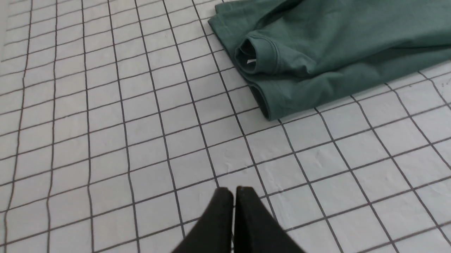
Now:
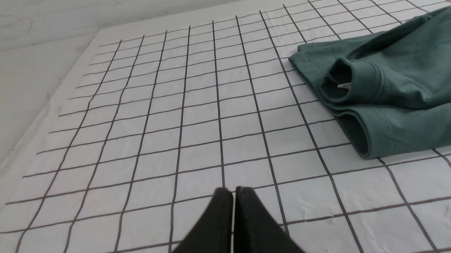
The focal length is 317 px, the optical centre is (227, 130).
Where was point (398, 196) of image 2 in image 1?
[288, 147]
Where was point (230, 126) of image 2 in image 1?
[165, 98]
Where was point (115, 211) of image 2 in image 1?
[81, 185]
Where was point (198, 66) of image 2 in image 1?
[123, 30]
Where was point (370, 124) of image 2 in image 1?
[271, 96]
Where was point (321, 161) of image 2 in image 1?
[239, 124]
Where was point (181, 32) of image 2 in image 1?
out of view
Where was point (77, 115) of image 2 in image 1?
[15, 95]
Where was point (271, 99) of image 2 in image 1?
[197, 67]
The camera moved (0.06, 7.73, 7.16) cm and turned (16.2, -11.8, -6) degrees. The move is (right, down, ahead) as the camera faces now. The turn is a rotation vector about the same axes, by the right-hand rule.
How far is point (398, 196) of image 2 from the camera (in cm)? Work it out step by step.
In image 1: (288, 147)
Lens distortion: small
With the camera's turn undone = (288, 147) rotated by (-16.2, 11.8, 6) degrees = (359, 256)
Parallax in y = 256 − 196 = 60 px
Pixels from centre = 256 − 130 = 126 px
Depth = (focal length × move down − pixels from centre × move ahead) / parallax = (317 × 7.73 − 126 × 7.16) / 60 = (2450.41 − 902.16) / 60 = 1548.25 / 60 = 25.8 cm
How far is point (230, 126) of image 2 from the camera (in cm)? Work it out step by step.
In image 1: (165, 98)
Lens distortion: small
With the camera's turn undone = (165, 98) rotated by (-16.2, 11.8, 6) degrees = (230, 185)
Parallax in y = 185 − 126 = 59 px
Pixels from centre = 185 − 130 = 55 px
Depth = (focal length × move down − pixels from centre × move ahead) / parallax = (317 × 7.73 − 55 × 7.16) / 59 = (2450.41 − 393.8) / 59 = 2056.61 / 59 = 34.9 cm
